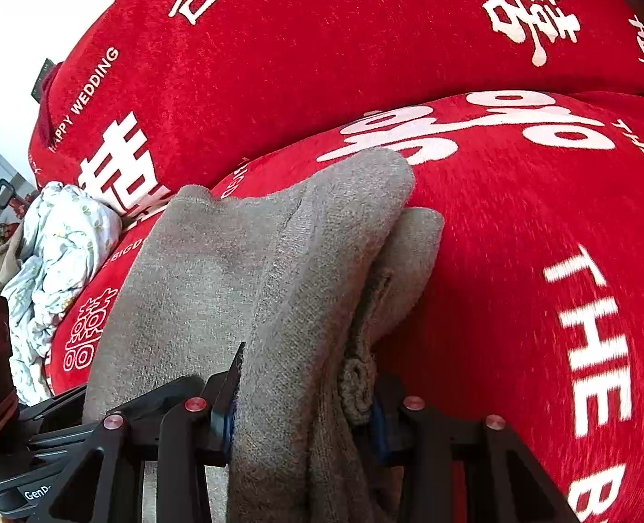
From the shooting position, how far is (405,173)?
12.2 cm

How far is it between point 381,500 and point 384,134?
13.96 inches

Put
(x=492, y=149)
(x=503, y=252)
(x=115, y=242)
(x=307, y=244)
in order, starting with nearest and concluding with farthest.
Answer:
(x=307, y=244)
(x=503, y=252)
(x=492, y=149)
(x=115, y=242)

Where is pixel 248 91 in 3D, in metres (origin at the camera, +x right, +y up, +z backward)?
(-0.107, 0.263, -0.369)

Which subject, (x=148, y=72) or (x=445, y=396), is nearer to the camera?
(x=445, y=396)

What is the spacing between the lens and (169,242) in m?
0.188

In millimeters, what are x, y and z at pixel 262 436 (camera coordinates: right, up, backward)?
(-17, -52, -72)

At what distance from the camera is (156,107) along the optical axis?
1.422ft

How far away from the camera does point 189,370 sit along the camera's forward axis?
125 millimetres

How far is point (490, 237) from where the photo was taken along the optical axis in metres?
0.161

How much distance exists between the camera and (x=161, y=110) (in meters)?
0.435

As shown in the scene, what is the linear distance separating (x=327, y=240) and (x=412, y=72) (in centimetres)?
35.1

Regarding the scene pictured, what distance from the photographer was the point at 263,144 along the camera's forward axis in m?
0.454

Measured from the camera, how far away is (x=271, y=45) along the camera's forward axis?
315mm

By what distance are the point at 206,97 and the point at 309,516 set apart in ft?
1.682

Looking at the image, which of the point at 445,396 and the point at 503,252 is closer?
the point at 445,396

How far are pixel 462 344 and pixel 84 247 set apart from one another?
0.762 metres

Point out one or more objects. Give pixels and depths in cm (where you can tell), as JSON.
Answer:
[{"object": "pale floral garment", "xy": [61, 250], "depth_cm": 50.3}, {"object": "grey garment", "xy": [273, 264]}]
